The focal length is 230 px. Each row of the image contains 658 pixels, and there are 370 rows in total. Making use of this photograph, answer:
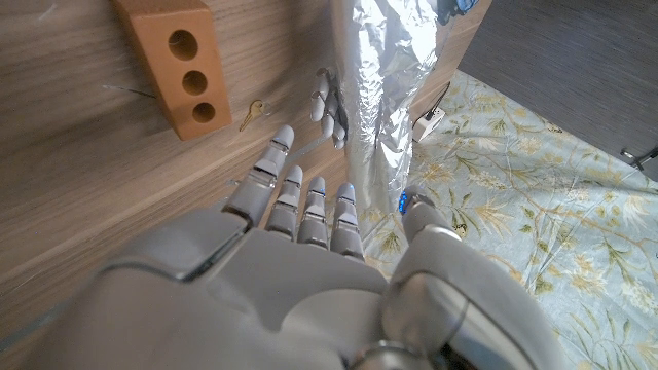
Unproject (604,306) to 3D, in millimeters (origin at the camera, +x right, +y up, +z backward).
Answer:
(617, -240, -521)

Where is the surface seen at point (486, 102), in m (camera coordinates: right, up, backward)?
(0.593, 0.324, -0.882)

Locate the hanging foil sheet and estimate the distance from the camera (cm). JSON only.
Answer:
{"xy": [386, 93], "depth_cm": 23.5}

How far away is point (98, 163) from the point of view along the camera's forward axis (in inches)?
8.55

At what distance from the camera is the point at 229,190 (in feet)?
1.203

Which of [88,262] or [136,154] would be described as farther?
[88,262]

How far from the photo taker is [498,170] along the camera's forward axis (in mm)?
715

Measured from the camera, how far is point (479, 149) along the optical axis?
81.3 centimetres

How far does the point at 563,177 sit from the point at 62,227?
1087 millimetres

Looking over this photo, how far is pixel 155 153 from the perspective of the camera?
249mm

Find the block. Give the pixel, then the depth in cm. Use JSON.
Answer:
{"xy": [175, 62], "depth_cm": 17.7}

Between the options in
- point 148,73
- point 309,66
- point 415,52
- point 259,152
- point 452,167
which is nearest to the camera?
point 148,73

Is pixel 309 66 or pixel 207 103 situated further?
pixel 309 66

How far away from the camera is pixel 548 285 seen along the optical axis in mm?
535

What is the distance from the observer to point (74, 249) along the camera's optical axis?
251 millimetres

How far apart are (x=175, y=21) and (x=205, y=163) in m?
0.171

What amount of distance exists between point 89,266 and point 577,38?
2288mm

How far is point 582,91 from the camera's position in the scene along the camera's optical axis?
4.660 ft

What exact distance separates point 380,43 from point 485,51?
81.88 inches
